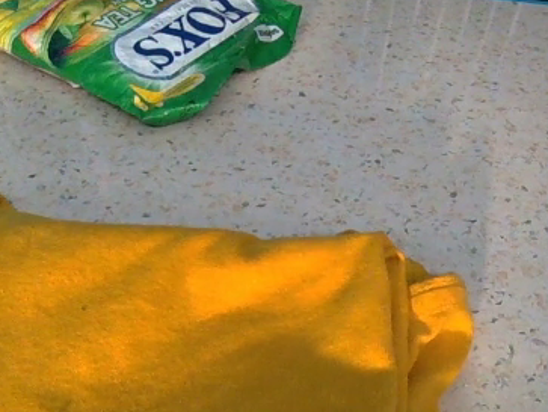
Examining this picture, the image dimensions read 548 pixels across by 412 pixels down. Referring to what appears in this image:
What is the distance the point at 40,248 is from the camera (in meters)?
0.18

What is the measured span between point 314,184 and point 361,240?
66 mm

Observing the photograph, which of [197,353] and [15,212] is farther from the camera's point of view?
[15,212]

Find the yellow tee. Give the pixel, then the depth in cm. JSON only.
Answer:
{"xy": [124, 370], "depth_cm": 16.3}

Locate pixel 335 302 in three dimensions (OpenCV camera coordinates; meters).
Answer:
(0.019, 0.030, 0.177)

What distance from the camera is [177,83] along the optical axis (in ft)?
0.93

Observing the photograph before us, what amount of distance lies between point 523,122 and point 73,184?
0.21 metres

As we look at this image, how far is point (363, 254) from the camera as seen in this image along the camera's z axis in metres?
0.19

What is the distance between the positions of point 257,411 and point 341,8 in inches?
11.38

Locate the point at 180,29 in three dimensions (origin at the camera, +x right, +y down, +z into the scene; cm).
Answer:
(-4.6, -8.7, 30.6)

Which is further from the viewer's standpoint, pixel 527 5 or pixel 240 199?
pixel 527 5

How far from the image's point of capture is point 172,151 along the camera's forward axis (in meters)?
0.27

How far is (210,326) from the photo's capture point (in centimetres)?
17.6

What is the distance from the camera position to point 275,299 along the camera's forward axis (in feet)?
0.60

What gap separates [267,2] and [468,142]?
0.485 ft

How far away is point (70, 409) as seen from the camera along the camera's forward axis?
153 millimetres

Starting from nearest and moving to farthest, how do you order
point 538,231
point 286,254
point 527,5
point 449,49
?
point 286,254 → point 538,231 → point 449,49 → point 527,5

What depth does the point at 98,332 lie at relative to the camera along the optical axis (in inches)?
6.64
